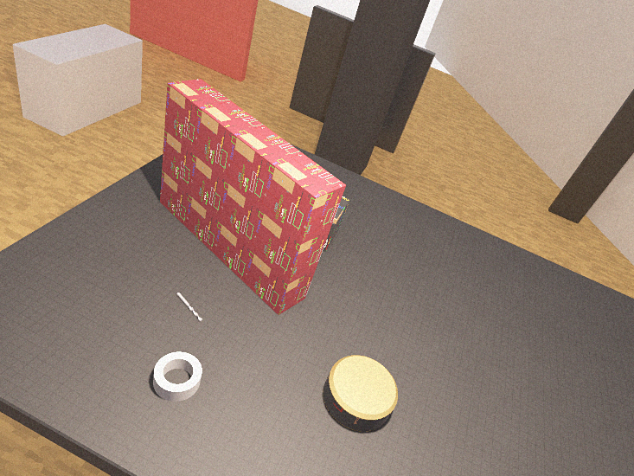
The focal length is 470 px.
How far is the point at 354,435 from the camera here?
0.53 metres

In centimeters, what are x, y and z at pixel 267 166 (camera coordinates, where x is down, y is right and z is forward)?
(-8.3, -5.8, 54.8)

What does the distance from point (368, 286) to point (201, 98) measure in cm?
36.4

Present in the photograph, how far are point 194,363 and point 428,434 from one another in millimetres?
289

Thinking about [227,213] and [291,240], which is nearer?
[291,240]

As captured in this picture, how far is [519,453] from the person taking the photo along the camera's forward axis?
56.8cm

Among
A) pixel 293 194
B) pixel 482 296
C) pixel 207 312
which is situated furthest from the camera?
pixel 482 296

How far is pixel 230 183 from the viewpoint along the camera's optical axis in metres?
0.61

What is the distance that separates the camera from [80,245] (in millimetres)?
640

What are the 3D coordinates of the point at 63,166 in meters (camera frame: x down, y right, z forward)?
(-0.300, -1.066, 1.988)

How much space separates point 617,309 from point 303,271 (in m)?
0.64

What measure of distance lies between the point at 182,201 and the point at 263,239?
0.17 m

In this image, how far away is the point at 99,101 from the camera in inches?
88.98

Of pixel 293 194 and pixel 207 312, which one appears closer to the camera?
pixel 293 194

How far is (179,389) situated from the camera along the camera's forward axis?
0.50m

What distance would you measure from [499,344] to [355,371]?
0.28m

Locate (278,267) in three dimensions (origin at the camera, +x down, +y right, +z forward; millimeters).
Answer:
(38, -49, 599)

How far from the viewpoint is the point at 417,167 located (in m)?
2.84

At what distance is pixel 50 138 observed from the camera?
2113mm

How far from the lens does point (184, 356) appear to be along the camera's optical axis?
0.53 meters

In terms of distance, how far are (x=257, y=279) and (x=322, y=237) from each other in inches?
4.61

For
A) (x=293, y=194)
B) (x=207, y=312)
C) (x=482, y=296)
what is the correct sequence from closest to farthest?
(x=293, y=194), (x=207, y=312), (x=482, y=296)
